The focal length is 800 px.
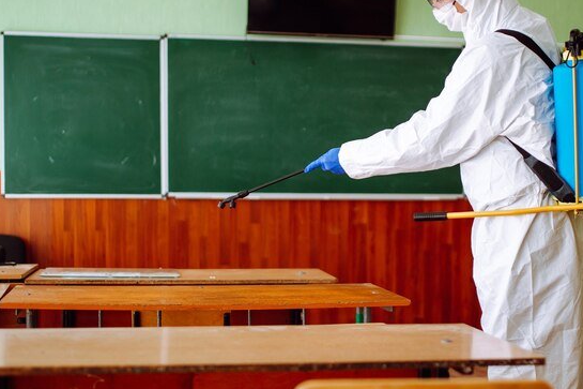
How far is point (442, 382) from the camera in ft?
3.77

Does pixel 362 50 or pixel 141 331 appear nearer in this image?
pixel 141 331

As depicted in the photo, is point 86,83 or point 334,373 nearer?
point 334,373

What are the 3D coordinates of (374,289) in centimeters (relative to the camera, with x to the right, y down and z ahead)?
(30, 34, 284)

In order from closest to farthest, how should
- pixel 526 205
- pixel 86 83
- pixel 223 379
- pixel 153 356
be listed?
pixel 153 356
pixel 223 379
pixel 526 205
pixel 86 83

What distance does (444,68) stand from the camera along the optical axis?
4993 mm

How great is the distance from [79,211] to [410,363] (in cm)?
346

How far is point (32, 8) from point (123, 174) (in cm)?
107

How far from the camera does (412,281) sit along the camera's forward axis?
4962mm

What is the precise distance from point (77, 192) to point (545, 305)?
307 centimetres

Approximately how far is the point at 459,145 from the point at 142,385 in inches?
48.2

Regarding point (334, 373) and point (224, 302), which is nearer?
point (334, 373)

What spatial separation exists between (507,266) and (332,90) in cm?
267

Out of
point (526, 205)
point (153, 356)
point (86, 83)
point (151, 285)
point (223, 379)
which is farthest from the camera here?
point (86, 83)

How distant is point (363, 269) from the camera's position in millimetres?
4908

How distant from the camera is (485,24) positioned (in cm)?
264

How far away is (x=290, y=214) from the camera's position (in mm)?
4827

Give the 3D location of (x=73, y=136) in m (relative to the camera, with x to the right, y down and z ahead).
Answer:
(-1.24, -0.33, 4.67)

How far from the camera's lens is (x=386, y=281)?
4.94m

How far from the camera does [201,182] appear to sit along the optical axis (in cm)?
477

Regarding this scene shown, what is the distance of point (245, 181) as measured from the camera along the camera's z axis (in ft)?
15.7

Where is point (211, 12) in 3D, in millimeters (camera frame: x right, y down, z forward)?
(-470, -1070, 4797)

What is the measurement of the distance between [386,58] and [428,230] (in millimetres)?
1099
